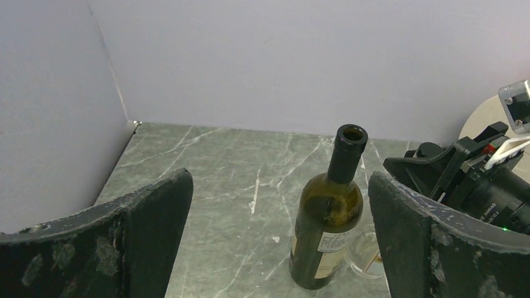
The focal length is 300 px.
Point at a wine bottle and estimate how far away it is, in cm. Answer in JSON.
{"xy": [330, 206], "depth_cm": 32.9}
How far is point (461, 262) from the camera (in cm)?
7.2
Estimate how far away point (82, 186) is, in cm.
54.0
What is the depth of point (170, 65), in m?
0.61
